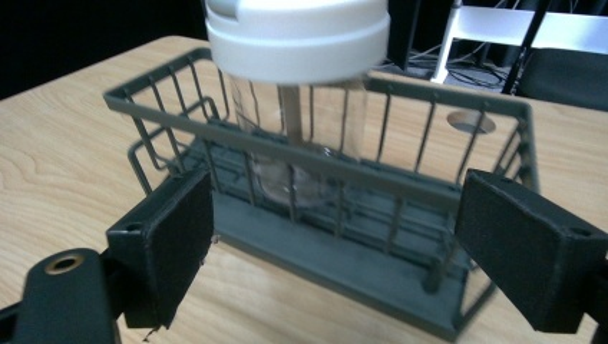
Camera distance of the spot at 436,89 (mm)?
~181 millimetres
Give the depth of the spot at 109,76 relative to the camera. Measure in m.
~0.459 metres
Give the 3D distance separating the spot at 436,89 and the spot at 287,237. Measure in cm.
~13.0 centimetres
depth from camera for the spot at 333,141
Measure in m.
~0.150 metres
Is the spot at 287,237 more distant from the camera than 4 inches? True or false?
true
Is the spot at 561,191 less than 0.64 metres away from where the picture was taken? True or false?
true
